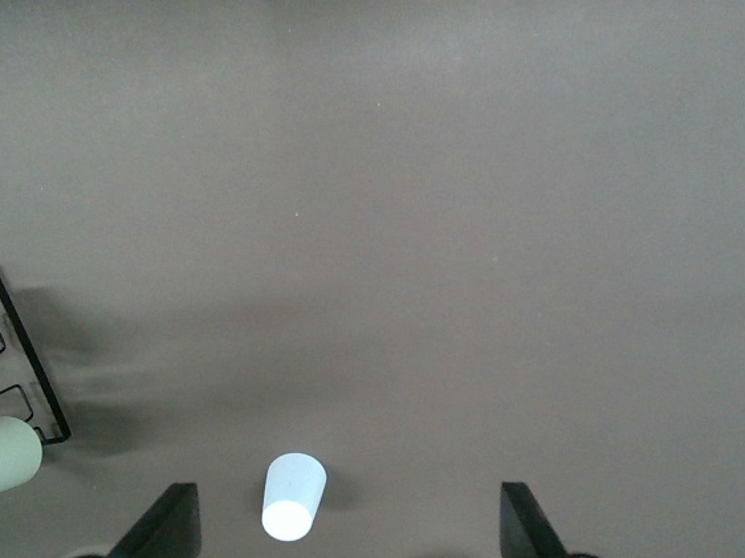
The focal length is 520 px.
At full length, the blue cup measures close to 4 in.
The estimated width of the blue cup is 3 in.
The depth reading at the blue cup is 23 in.
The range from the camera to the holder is 24 in.
